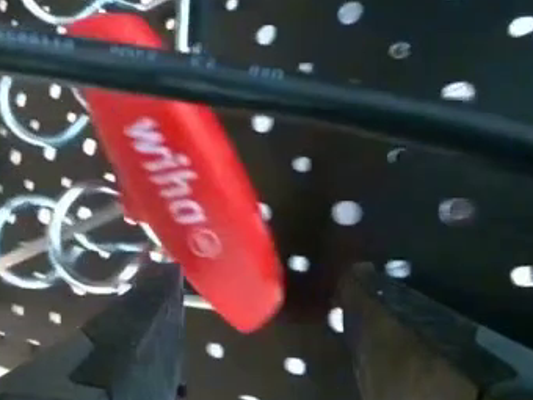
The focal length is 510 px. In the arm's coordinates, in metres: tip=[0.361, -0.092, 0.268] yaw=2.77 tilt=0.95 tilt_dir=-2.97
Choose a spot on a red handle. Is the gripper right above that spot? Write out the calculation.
Red handle: pixel (188, 193)
Going straight down, the gripper lands at: (263, 280)
Gap right in the picture ≈ -0.015 m
Gap up in the picture ≈ 0.019 m
Picture right, in the arm's axes = (cos(yaw), sin(yaw)) = (cos(2.77), sin(2.77)) = (-0.932, 0.363)
Picture up, in the arm's axes = (-sin(yaw), cos(yaw)) = (-0.363, -0.932)
Move = gap right × picture right + gap up × picture up = -0.015 × (-0.932, 0.363) + 0.019 × (-0.363, -0.932) = (0.007, -0.023) m
Target = tip + move = (0.361, -0.092) + (0.007, -0.023) = (0.368, -0.115) m
Length of the move = √(0.007² + (-0.023)²) = 0.024 m
Lined up (within 0.02 m)? 0.024 ≥ 0.02, so no
